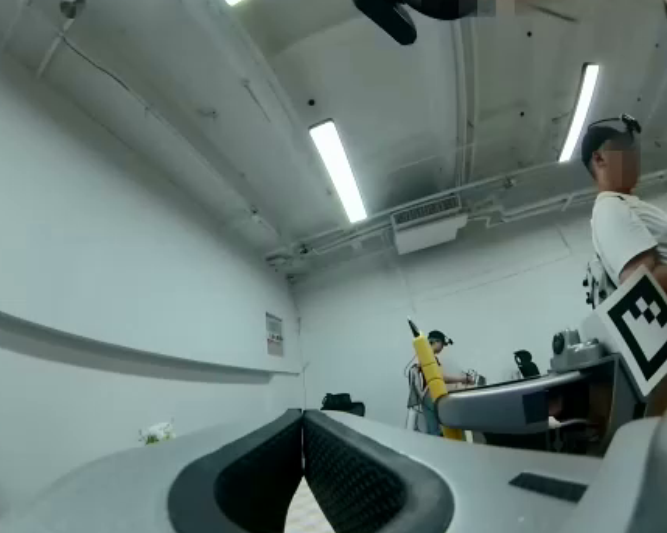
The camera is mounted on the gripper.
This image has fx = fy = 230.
Query: Compute the depth of the spot at pixel (244,390) in camera coordinates. Measure in m. Return JSON.
Result: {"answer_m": 2.13}
Query: is the camera less than 2 metres away from the spot at pixel (125,351)
Return JSON.
Result: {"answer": true}
Query: what depth is the spot at pixel (266,193) at
Measure in m. Return JSON.
Result: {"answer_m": 2.59}
Query: Check the photo: how much farther is the spot at pixel (380,247) than the spot at pixel (247,176)? Measure in m. Return JSON.
Result: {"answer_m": 1.37}
Query: Give me the depth of the spot at pixel (484,350). Measure in m. Return JSON.
Result: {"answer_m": 2.71}
Query: I'd like the distance from the camera to the spot at pixel (426,292). Measure in m. Return JSON.
Result: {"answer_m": 3.24}
